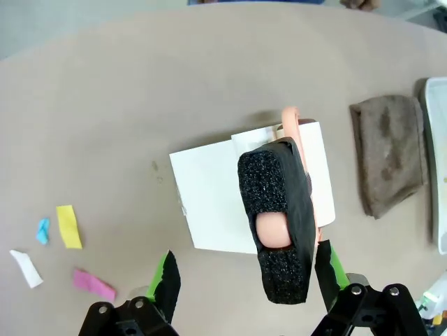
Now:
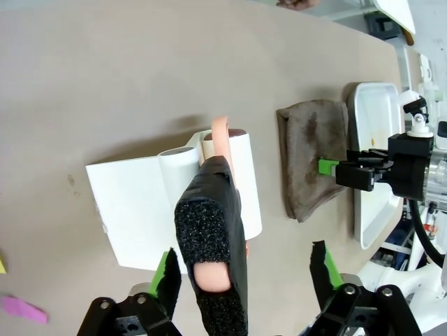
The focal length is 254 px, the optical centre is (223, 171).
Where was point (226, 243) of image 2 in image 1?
[283, 192]
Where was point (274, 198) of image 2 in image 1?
[350, 193]
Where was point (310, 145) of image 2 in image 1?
[385, 140]
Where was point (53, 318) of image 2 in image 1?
[123, 296]
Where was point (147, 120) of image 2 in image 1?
[225, 114]
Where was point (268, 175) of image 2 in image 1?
[344, 169]
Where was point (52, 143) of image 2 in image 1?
[138, 133]
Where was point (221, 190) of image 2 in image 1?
[281, 150]
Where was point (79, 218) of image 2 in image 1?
[160, 200]
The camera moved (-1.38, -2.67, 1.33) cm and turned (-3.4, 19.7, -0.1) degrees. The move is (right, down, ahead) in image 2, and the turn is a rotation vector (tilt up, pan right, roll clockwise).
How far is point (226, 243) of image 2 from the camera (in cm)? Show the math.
In image 1: (283, 192)
Lens distortion: small
Without the rotation = (283, 192) rotated by (3.4, -19.7, 0.1) degrees = (194, 176)
Shift in y = 176 − 243 = -67 px
Pixels from centre = 176 − 171 = 5 px
Depth = (focal length × move down − pixels from centre × move ahead) / shift = (254 × (-2.67) − 5 × 1.33) / (-67) = (-678.18 − 6.65) / (-67) = -684.83 / (-67) = 10.2 cm
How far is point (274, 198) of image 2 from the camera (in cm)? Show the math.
In image 1: (350, 193)
Lens distortion: too large to triangulate
Estimated depth ≈ 34.1 cm
